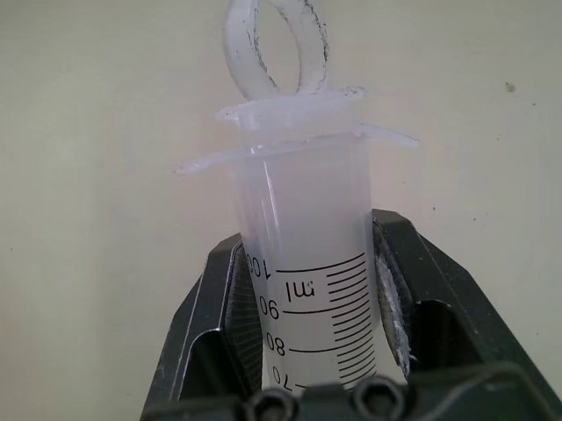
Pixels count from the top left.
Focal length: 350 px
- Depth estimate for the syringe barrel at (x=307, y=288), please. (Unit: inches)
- 3.0 inches.
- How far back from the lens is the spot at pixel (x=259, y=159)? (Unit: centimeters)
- 7.4 centimeters.
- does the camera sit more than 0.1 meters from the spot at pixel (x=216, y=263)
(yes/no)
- No.
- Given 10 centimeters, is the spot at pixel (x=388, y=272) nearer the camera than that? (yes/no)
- Yes.
